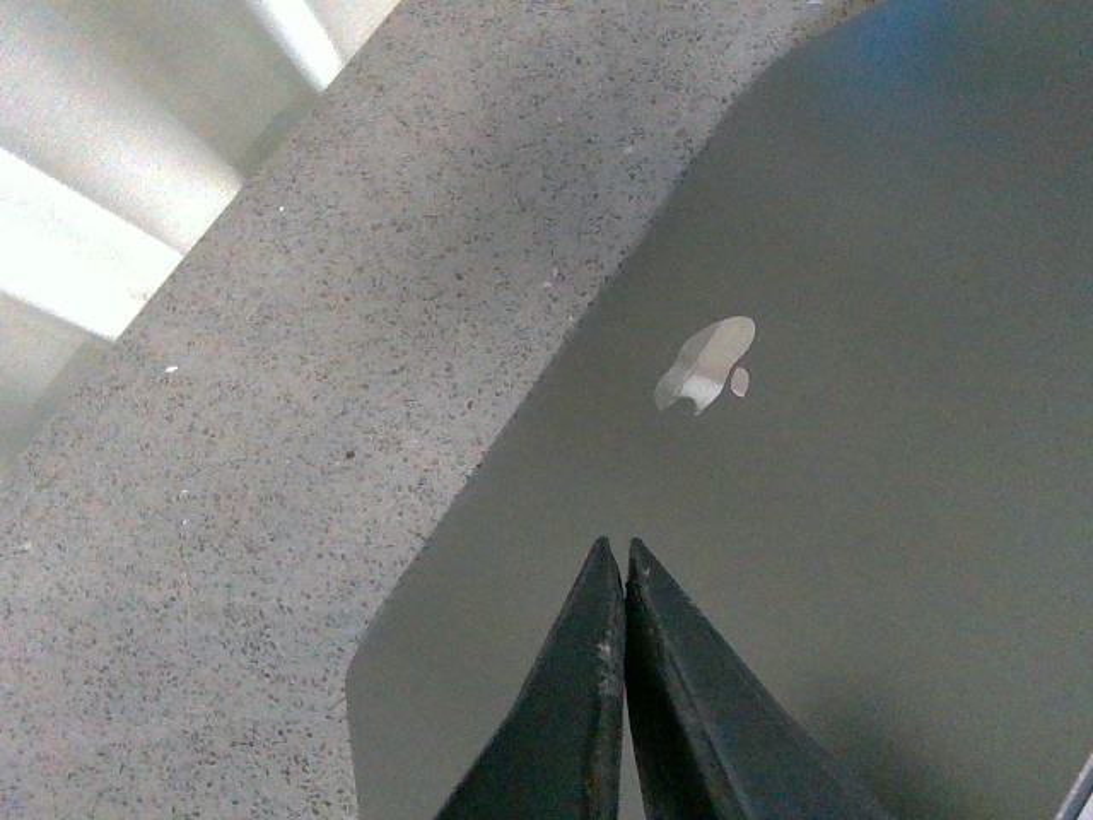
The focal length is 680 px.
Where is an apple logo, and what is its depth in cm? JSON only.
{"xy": [704, 366], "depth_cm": 25.7}
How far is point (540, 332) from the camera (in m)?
0.287
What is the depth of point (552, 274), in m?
0.294
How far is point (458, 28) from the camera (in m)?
0.355
